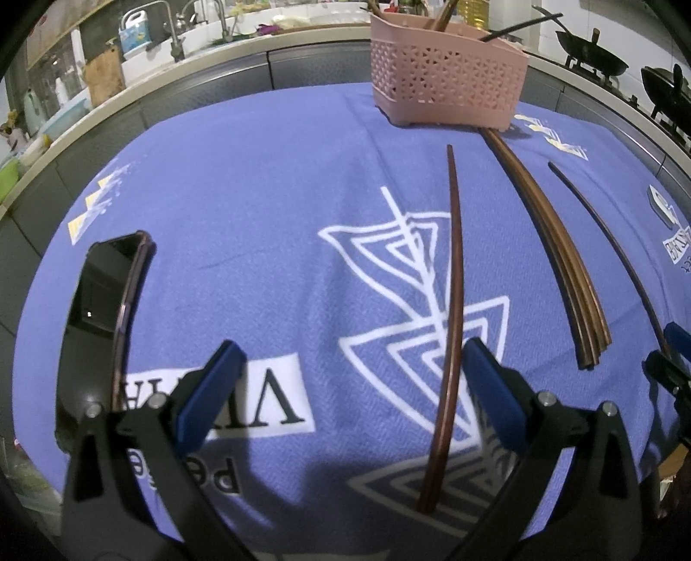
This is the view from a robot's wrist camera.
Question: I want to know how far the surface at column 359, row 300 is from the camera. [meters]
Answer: Close to 0.123m.

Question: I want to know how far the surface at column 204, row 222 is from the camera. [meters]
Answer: Close to 0.157m.

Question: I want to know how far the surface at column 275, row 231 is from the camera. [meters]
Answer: Close to 0.148m.

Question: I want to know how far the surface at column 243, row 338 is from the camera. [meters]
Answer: Close to 0.114m.

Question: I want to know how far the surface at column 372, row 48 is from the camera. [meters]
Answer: Close to 0.210m.

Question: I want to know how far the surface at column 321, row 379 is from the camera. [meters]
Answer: Close to 0.104m.

